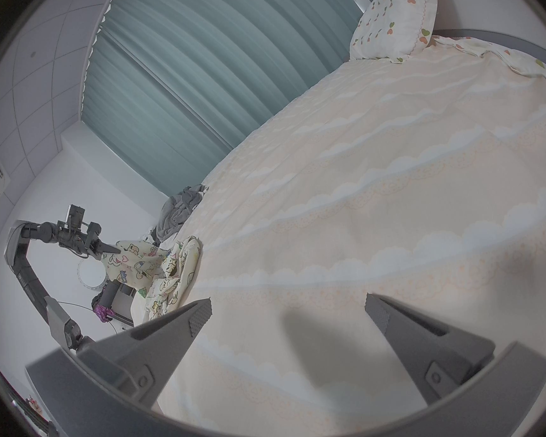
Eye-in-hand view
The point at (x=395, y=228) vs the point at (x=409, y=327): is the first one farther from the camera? yes
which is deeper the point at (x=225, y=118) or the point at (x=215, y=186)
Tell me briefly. The point at (x=225, y=118) is further away.
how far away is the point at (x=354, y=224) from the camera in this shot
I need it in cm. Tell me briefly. Maybe 11.2 cm.
